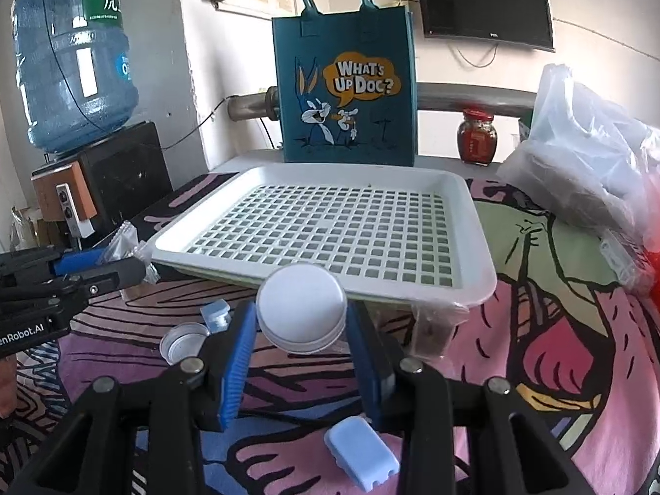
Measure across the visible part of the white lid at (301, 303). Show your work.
Real span ≈ 3.9 cm
Opposite edges: (301, 263), (301, 353)
Span in pixels = 353 − 263 = 90 px
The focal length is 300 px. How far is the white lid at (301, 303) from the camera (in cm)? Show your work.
Depth = focal length × real span / span in pixels = 300 × 3.9 / 90 = 13.0 cm
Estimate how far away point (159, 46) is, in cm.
51.7
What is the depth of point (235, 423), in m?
0.151
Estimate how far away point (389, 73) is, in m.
0.456
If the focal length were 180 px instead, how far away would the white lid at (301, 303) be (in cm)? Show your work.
Depth = focal length × real span / span in pixels = 180 × 3.9 / 90 = 7.8 cm
